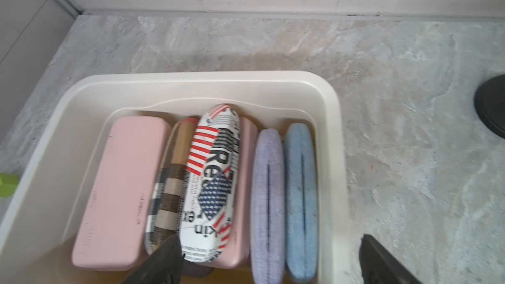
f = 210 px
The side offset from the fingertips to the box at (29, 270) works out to 24cm to the left.
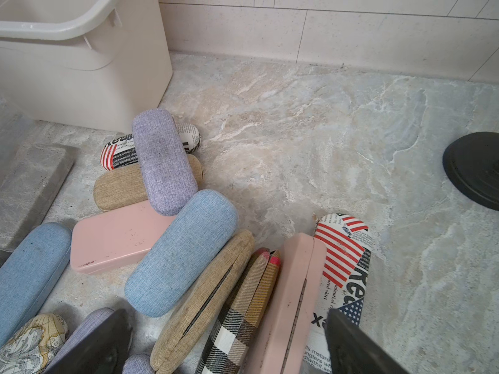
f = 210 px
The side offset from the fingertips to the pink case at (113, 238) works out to 15cm to the left.
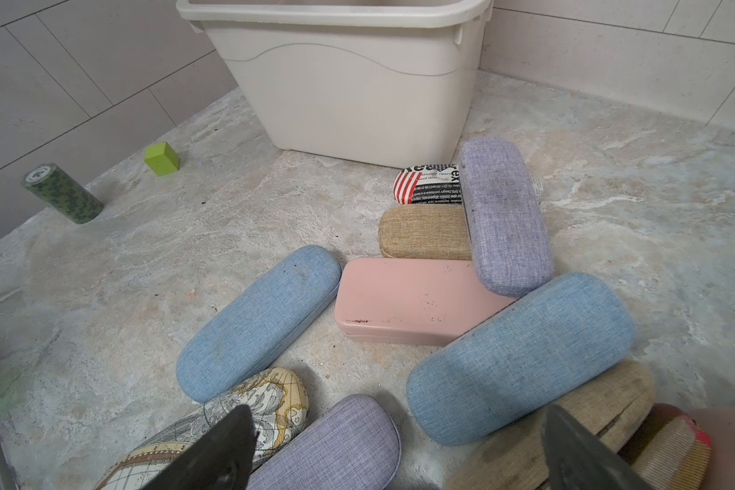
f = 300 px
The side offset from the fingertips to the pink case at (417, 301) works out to 2cm to the right.
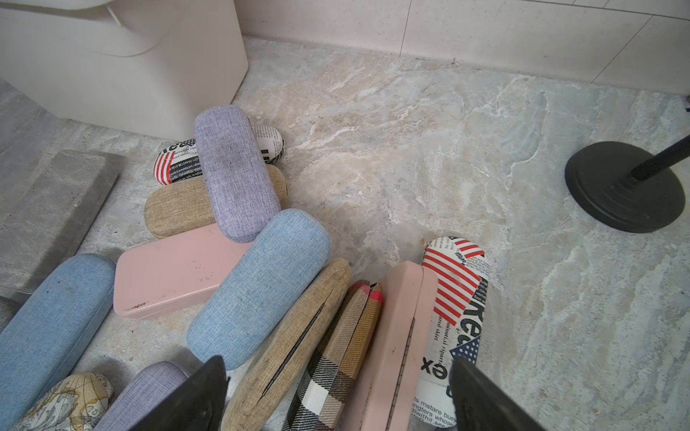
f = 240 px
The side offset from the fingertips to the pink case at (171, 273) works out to 17cm to the left.
